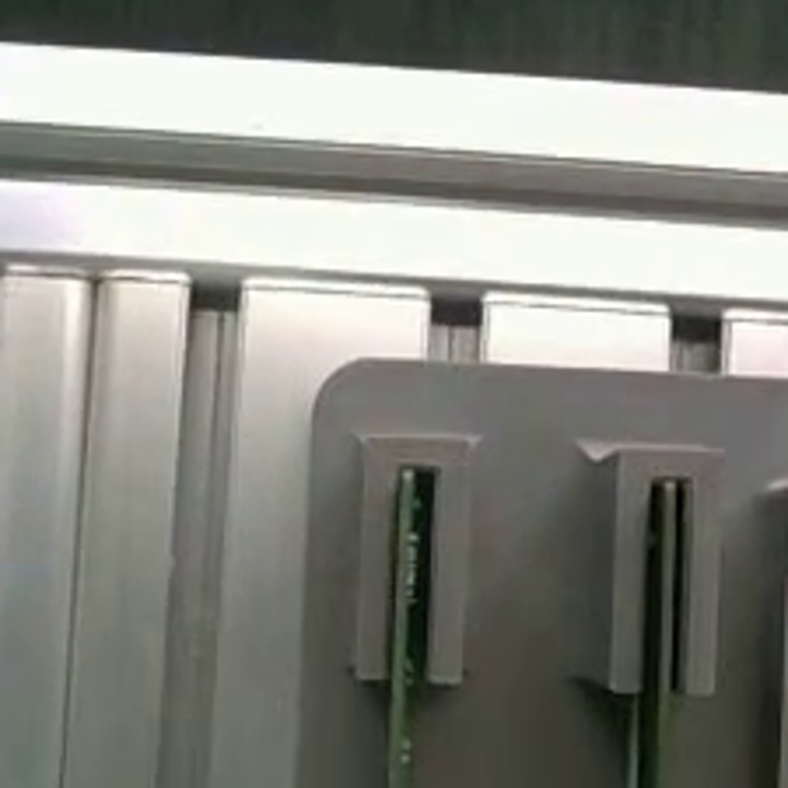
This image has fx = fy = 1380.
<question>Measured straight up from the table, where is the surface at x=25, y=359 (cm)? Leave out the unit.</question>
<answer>0.0</answer>
